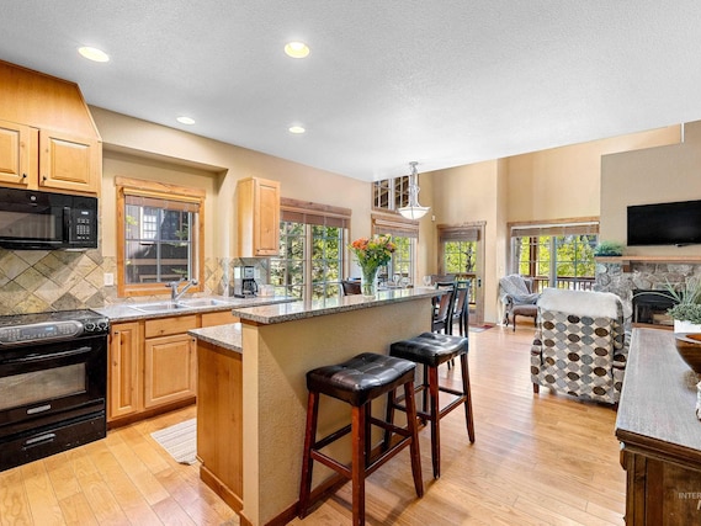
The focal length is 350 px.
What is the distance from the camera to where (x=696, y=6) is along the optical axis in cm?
180

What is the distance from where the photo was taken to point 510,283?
7.02 metres

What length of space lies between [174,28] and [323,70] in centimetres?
94

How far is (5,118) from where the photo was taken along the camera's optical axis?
8.04 feet

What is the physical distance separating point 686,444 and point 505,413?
2.50 meters

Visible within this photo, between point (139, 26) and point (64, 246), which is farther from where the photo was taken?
point (64, 246)

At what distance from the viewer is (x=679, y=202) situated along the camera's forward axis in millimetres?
5009

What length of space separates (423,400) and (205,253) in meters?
2.87

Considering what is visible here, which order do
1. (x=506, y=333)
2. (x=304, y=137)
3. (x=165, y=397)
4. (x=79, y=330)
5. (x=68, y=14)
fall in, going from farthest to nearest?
(x=506, y=333) > (x=304, y=137) > (x=165, y=397) > (x=79, y=330) > (x=68, y=14)

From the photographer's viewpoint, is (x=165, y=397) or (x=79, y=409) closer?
(x=79, y=409)

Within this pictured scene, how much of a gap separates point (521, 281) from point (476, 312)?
3.72 feet

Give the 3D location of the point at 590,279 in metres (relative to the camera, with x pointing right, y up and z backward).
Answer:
(4.82, -0.32, -6.94)

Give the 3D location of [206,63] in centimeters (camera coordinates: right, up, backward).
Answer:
(-99, 137, -239)

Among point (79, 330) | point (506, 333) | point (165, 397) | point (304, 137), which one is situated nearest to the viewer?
point (79, 330)

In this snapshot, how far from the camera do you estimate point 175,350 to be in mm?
3110

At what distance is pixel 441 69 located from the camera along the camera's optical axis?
95.3 inches

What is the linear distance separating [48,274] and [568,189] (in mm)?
8234

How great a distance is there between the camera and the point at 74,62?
241cm

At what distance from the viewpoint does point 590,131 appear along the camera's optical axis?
11.4ft

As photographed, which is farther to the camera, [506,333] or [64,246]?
[506,333]

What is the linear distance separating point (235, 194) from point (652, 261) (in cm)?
604

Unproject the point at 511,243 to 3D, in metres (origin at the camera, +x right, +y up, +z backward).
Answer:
(3.65, 0.45, -7.82)

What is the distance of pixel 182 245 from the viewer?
3.94 metres
